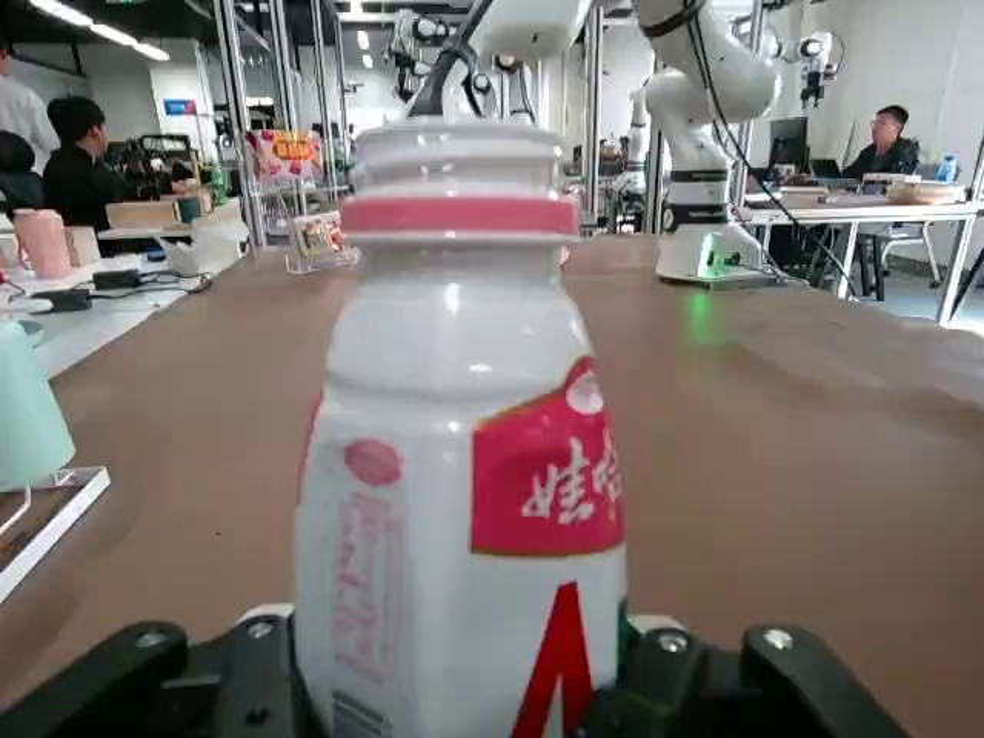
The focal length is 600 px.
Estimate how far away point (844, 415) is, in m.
0.57
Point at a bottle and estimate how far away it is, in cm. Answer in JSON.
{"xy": [463, 463], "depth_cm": 8.4}
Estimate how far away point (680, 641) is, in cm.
10.7
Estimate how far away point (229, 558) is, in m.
0.38
